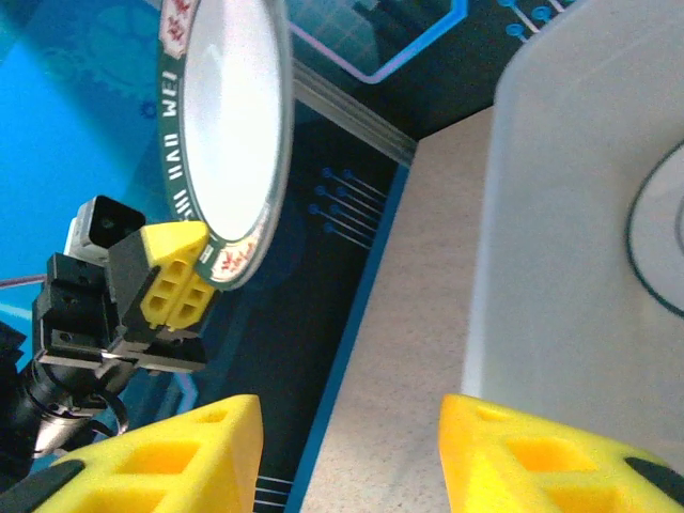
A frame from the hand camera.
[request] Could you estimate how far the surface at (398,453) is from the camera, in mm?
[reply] 507 millimetres
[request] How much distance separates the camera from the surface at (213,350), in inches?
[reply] 25.5 inches
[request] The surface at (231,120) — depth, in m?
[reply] 0.229 metres
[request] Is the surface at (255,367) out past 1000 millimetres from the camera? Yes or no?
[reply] no
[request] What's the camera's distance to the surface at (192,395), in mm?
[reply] 629 millimetres
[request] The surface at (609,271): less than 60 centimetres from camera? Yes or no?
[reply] yes
